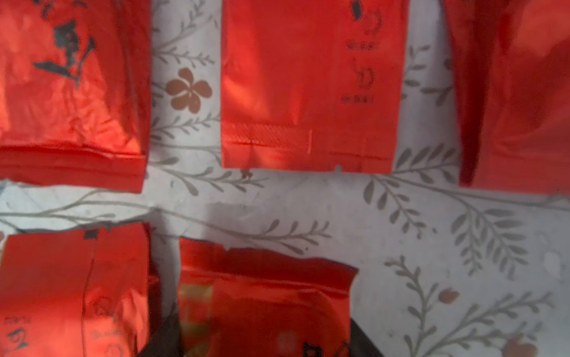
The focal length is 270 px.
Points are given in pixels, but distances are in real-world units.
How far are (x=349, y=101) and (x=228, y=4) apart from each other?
0.143ft

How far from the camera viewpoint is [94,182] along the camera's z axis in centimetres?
7.5

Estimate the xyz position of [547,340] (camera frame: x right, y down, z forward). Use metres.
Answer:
(0.091, 0.053, 0.104)

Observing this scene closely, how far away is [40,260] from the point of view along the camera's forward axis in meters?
0.08

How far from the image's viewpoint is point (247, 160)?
0.09 meters

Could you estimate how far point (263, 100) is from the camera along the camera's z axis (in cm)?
8.3

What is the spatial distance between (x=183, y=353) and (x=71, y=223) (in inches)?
2.36

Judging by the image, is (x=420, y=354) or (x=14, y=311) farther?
(x=420, y=354)

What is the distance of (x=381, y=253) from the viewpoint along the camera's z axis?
98mm

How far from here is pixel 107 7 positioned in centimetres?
6.6

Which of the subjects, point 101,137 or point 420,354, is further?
point 420,354

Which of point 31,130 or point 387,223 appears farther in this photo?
point 387,223

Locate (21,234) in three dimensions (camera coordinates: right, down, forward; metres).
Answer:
(-0.094, 0.019, 0.088)

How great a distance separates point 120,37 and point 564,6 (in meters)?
0.12

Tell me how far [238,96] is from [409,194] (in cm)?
6.5

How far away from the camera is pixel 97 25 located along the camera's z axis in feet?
0.21

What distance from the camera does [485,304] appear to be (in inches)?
4.01

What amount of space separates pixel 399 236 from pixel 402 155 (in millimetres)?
26

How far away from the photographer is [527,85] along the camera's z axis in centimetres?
8.4

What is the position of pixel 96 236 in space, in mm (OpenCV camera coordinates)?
(-66, 19, 89)
